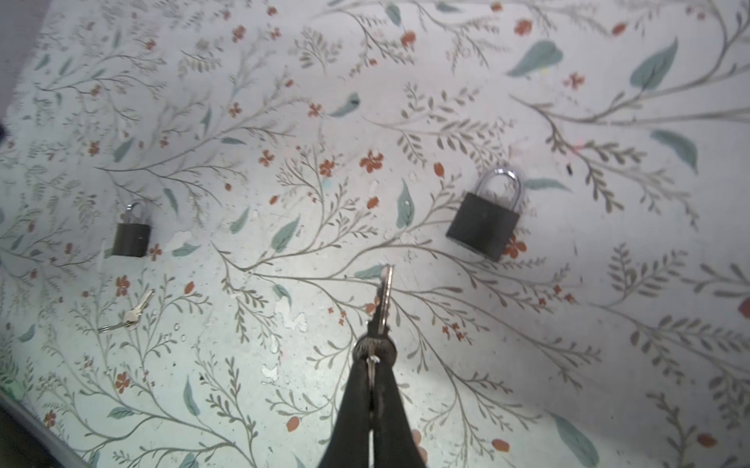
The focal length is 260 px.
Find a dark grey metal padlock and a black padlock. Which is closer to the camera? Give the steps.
Dark grey metal padlock: at (483, 225), depth ≈ 14.9 cm
Black padlock: at (134, 233), depth ≈ 23.5 cm
Depths: 14.9 < 23.5
Closer to the camera: dark grey metal padlock
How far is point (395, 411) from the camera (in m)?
0.069
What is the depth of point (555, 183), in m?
0.153
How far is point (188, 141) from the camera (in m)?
0.250
